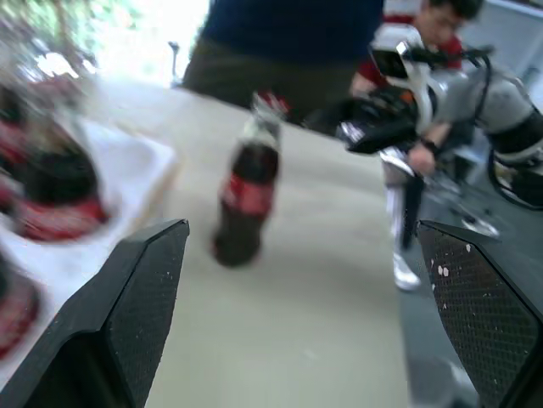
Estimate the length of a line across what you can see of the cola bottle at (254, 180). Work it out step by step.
Actual size: about 4.2 cm
Opposite edges: (229, 176), (275, 184)
Apparent size = sqrt((275 - 229)^2 + (184 - 176)^2) = 47 px
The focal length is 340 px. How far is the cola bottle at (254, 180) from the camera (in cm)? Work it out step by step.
Depth = focal length * actual size / apparent size = 340 * 4.2 / 47 = 30.4 cm
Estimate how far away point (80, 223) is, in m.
0.21
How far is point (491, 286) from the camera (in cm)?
6.8
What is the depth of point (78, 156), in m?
0.20
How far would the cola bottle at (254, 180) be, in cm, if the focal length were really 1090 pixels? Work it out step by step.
Depth = focal length * actual size / apparent size = 1090 * 4.2 / 47 = 97.4 cm
